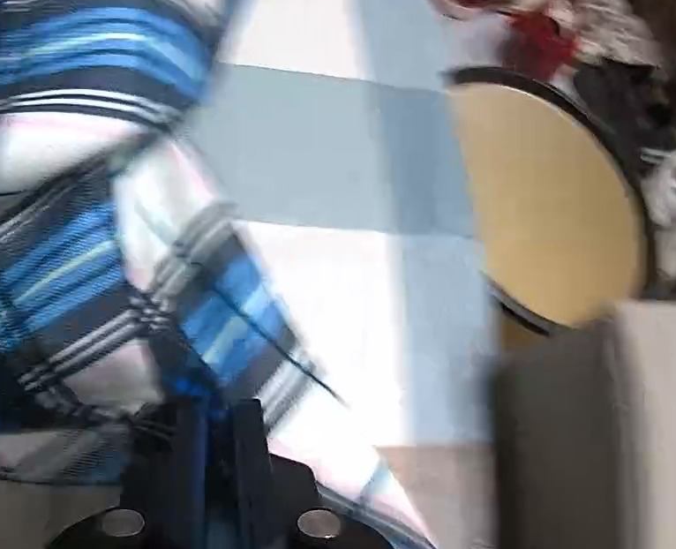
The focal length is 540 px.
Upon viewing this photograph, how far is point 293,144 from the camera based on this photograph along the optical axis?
165 mm

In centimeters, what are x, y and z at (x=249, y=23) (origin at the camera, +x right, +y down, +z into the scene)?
(-2.9, -9.1, 18.2)

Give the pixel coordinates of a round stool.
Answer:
(550, 200)

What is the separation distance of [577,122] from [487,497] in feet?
1.450

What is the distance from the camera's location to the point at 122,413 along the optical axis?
0.359 feet

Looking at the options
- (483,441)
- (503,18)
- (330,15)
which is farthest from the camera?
(503,18)

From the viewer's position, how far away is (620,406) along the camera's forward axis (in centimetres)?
10.1

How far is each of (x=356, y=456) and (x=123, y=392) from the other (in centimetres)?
5.6

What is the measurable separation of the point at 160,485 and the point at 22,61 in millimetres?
107

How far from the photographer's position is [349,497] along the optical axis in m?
0.118

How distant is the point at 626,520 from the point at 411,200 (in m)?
0.111

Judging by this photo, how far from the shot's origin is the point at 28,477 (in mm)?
102

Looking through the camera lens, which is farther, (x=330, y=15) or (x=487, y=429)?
(x=330, y=15)

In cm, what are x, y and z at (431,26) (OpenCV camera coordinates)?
(4.3, -10.3, 21.1)

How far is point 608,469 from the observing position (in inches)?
3.92

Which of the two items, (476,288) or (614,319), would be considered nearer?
(614,319)

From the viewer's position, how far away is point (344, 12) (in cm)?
19.8

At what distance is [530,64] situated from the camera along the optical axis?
874 mm
